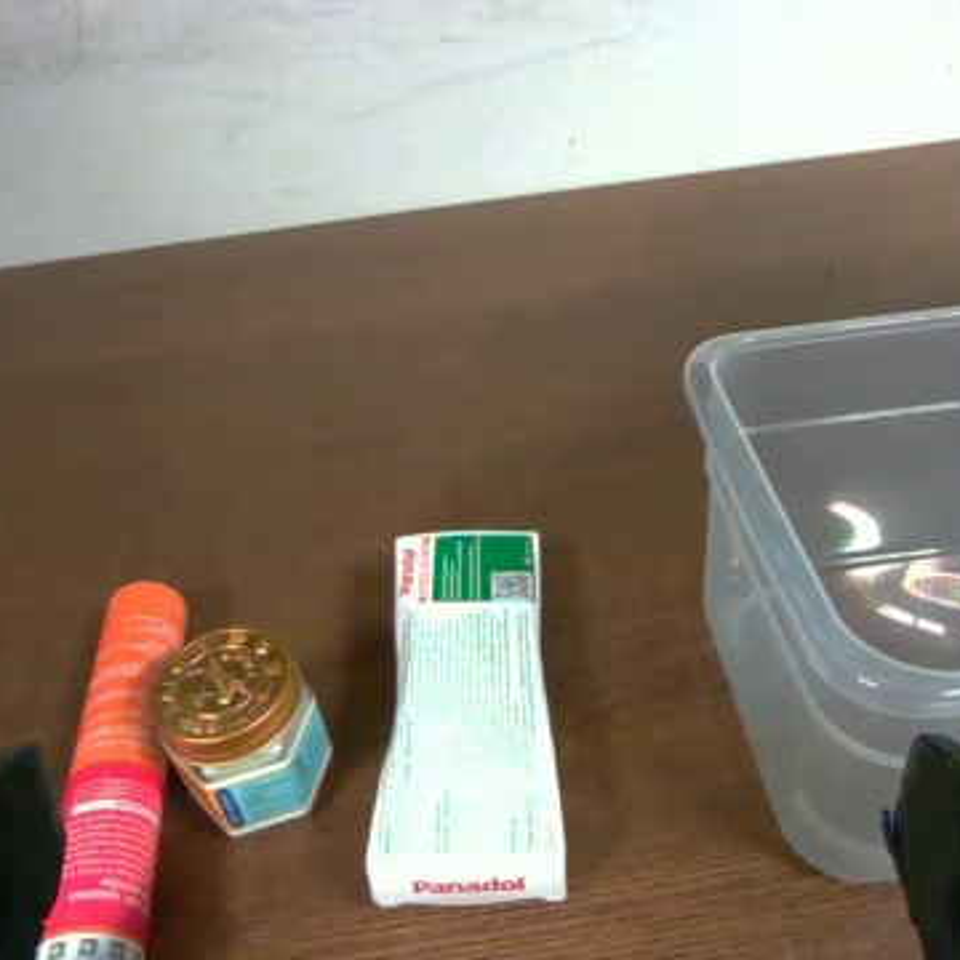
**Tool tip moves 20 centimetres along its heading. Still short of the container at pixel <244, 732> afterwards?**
No

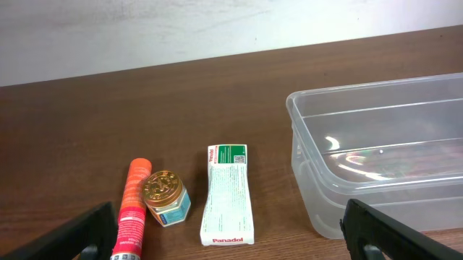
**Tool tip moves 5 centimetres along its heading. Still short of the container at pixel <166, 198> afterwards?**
Yes

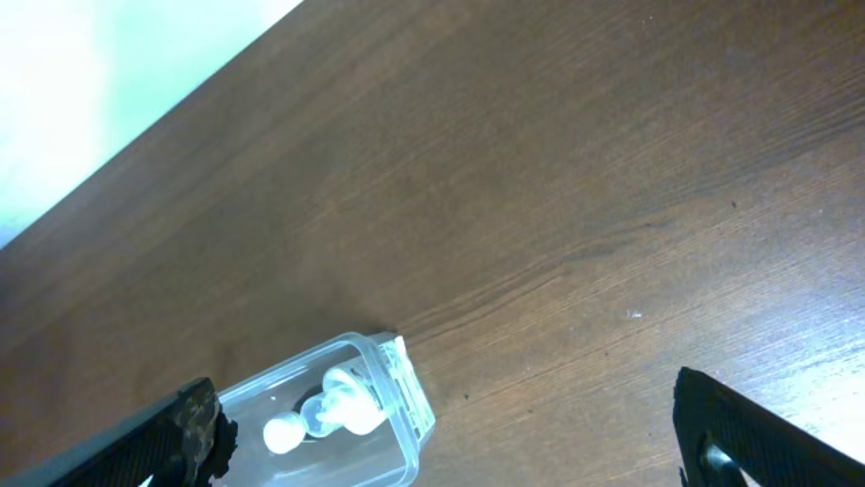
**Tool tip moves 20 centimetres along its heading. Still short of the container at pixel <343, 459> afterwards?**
Yes

